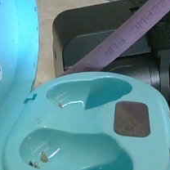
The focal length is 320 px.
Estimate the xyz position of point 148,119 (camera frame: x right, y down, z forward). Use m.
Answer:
(0.015, 0.008, 0.080)

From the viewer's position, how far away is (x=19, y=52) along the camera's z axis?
101 millimetres

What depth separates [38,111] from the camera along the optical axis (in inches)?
3.30

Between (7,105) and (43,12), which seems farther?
(43,12)

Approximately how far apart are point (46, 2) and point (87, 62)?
2.003ft

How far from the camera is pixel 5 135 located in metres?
0.08

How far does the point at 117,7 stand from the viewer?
186mm

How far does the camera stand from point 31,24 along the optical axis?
99 millimetres

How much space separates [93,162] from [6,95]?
1.39 inches

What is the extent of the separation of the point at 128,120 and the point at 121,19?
0.340 feet

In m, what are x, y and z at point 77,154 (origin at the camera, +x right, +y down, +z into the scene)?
(-0.002, 0.016, 0.076)

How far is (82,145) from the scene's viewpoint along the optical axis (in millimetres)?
76

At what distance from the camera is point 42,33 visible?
57.3 cm

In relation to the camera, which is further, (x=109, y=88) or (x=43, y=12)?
(x=43, y=12)

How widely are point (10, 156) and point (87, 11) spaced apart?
12.9 centimetres

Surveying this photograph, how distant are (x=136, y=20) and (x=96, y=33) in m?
0.04

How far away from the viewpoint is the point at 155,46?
17.1 cm

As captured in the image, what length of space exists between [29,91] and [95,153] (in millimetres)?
34

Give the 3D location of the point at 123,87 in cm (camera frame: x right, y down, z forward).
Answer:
(1.2, 0.1, 9.8)

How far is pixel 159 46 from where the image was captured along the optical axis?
16.9 cm
